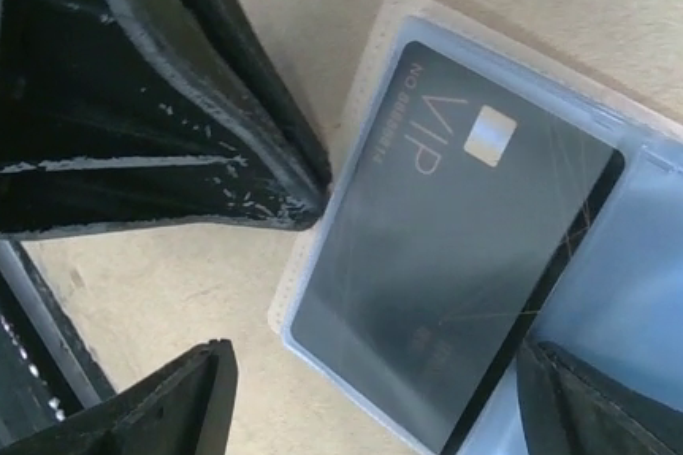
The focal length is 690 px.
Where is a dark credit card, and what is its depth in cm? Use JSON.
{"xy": [482, 181], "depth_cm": 16.1}
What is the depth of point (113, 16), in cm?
11.2
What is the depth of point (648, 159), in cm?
14.0
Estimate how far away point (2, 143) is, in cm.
12.8
